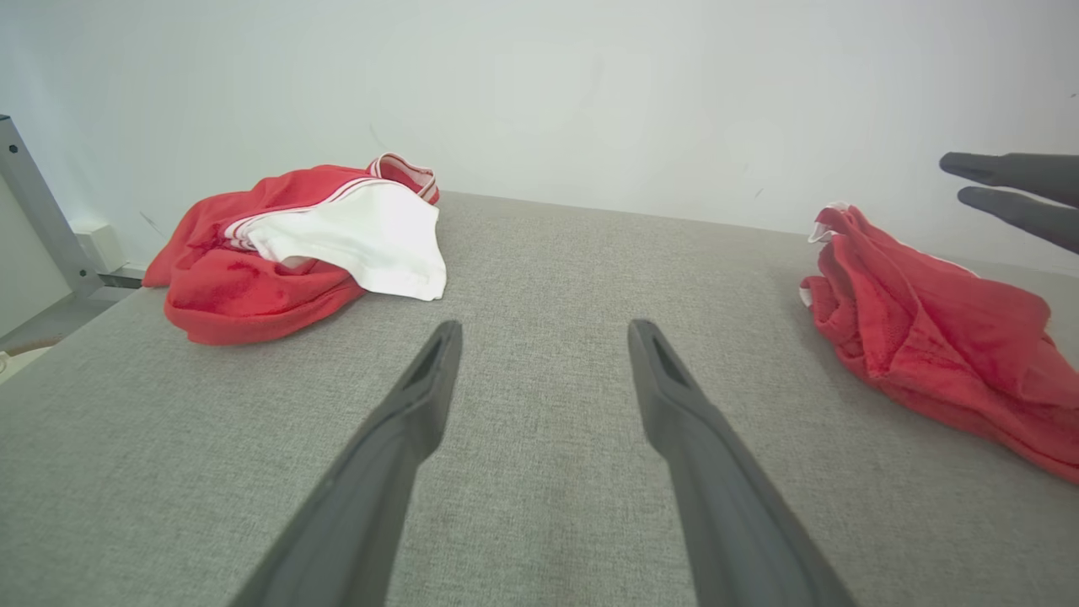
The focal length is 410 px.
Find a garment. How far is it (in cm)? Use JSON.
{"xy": [927, 336], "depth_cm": 21.5}
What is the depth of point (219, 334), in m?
0.220
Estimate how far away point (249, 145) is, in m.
0.638
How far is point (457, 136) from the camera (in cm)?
60.7
